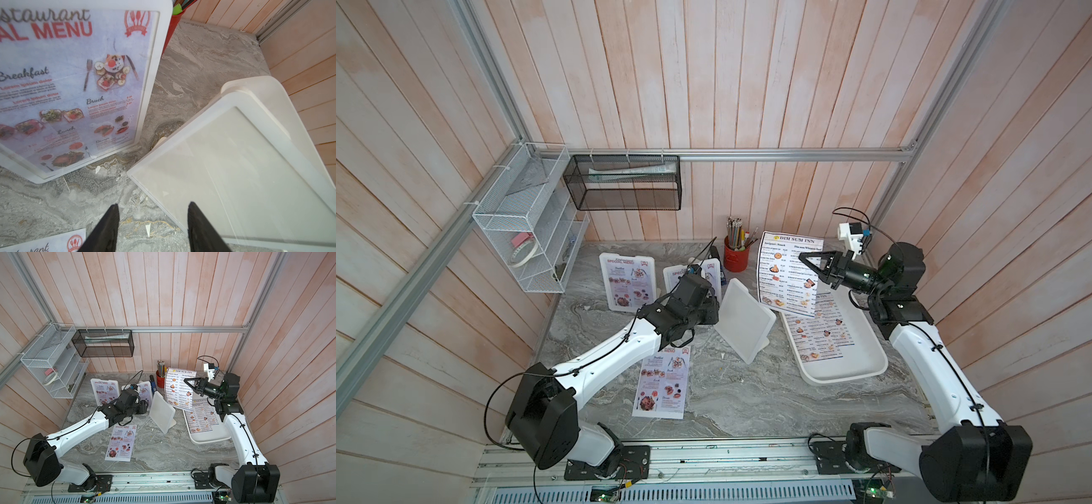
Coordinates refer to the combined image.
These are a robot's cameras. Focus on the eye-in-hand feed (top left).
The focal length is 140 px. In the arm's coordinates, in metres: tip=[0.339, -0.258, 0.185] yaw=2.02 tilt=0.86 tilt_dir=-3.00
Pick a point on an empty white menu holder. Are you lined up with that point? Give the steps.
Empty white menu holder: pixel (249, 174)
Going straight down, the gripper lands at: (121, 192)
Offset right in the picture ≈ 0.080 m
Offset up in the picture ≈ 0.021 m
Picture right, in the arm's axes = (cos(yaw), sin(yaw)) = (cos(2.02), sin(2.02)) = (-0.434, 0.901)
Picture up, in the arm's axes = (-sin(yaw), cos(yaw)) = (-0.901, -0.434)
Move = offset right × picture right + offset up × picture up = 0.080 × (-0.434, 0.901) + 0.021 × (-0.901, -0.434) = (-0.054, 0.063) m
Target = tip + move = (0.339, -0.258) + (-0.054, 0.063) = (0.285, -0.195) m
Length of the move = √((-0.054)² + 0.063²) = 0.083 m
Lined up (within 0.02 m)? 0.083 ≥ 0.02, so no
